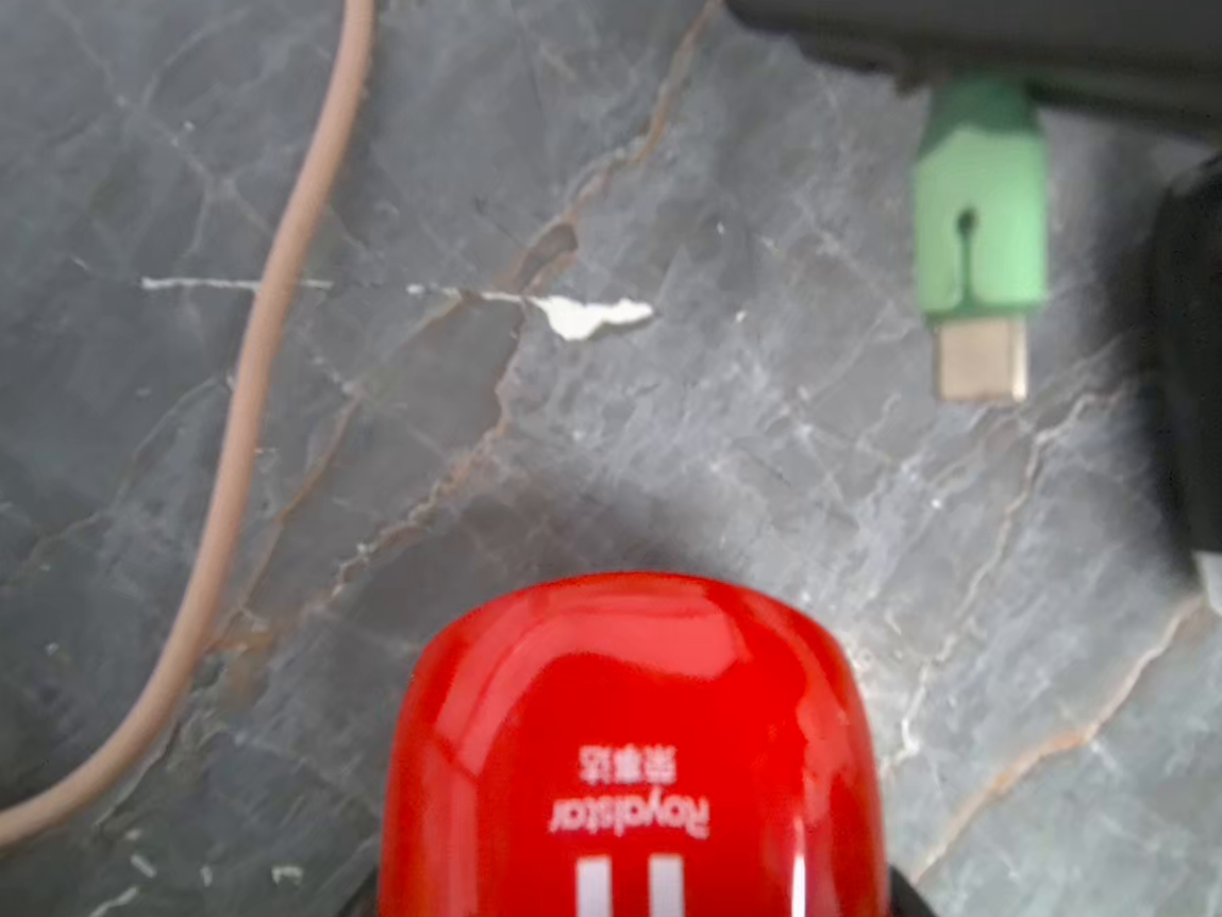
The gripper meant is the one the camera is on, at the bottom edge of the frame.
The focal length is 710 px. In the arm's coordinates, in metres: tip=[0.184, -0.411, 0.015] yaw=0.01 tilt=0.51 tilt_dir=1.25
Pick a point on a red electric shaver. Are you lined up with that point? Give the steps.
Red electric shaver: pixel (632, 810)
Going straight down, the gripper lands at: (629, 859)
Gap right in the image ≈ -0.005 m
Gap up in the image ≈ 0.021 m
Image right, in the arm's axes = (cos(yaw), sin(yaw)) = (cos(0.01), sin(0.01)) = (1.000, 0.010)
Image up, in the arm's axes = (-sin(yaw), cos(yaw)) = (-0.010, 1.000)
Move = gap right · image right + gap up · image up = -0.005 · (1.000, 0.010) + 0.021 · (-0.010, 1.000) = (-0.005, 0.021) m
New position = tip + move = (0.184, -0.411) + (-0.005, 0.021) = (0.179, -0.390) m
Distance to move = √((-0.005)² + 0.021²) = 0.022 m
Lined up (within 0.02 m)? 0.022 ≥ 0.02, so no
